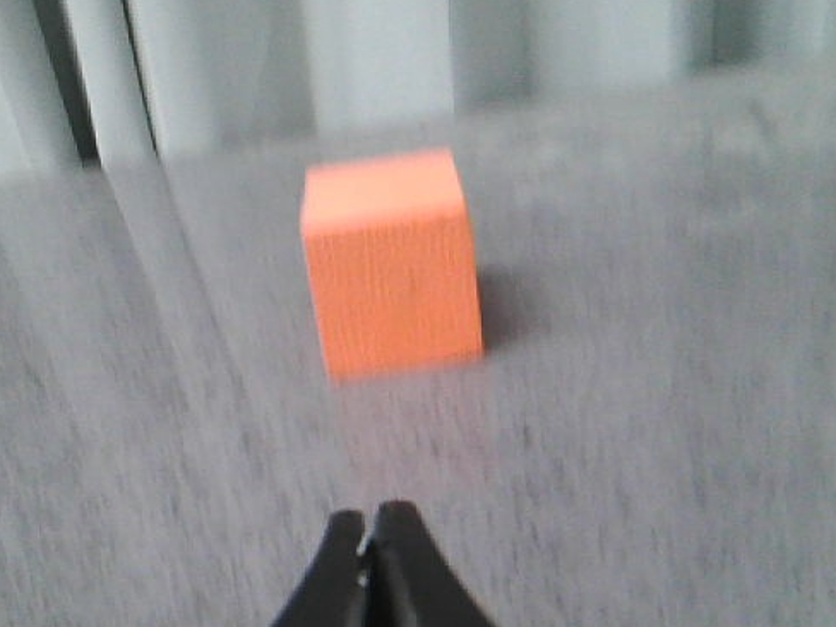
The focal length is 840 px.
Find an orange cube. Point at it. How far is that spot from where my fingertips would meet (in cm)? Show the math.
Where the fingertips would meet: at (391, 571), depth ≈ 11.7 cm
Orange cube: at (388, 240), depth ≈ 29.5 cm
Forward = object depth − fingertip depth = 29.5 − 11.7 = 17.8 cm
Right of the fingertips ≈ 0.3 cm
Down from the fingertips ≈ -6.7 cm
Distance = √(forward² + right² + down²) = √(17.8² + 0.3² + (-6.7)²) = 19.0 cm
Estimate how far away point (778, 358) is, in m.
0.288
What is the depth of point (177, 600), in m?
0.227
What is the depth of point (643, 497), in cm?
23.6
